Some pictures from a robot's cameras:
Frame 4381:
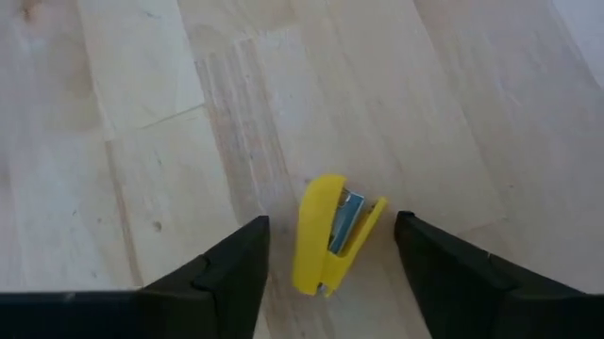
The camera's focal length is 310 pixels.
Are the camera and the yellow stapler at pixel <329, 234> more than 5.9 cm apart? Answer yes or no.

Yes.

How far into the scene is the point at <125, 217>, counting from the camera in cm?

It's roughly 10.1 cm from the lens.

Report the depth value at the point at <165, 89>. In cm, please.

Looks like 10.1 cm.

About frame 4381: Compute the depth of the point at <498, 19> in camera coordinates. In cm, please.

Close to 9.1 cm.

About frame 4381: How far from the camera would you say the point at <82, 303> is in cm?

Around 3.5 cm.

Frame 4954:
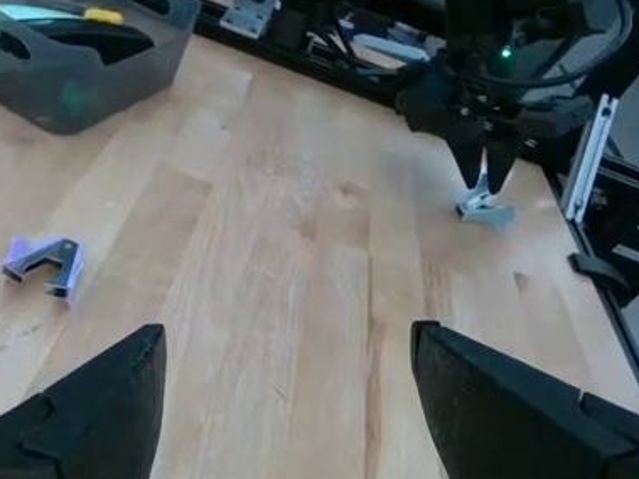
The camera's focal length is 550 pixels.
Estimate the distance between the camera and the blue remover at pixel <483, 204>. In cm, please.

Somewhere near 56.2 cm.

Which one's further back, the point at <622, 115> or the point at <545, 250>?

Probably the point at <622, 115>.

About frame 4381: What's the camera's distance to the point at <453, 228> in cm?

8.7 cm or so.

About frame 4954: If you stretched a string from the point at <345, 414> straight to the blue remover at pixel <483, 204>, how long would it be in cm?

About 30.5 cm, straight-line.

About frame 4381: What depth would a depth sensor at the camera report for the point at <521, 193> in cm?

It's 8.5 cm away.

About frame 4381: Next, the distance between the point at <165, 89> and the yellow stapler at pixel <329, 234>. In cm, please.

I'd say 7.1 cm.

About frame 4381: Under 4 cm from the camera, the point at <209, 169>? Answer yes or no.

No.

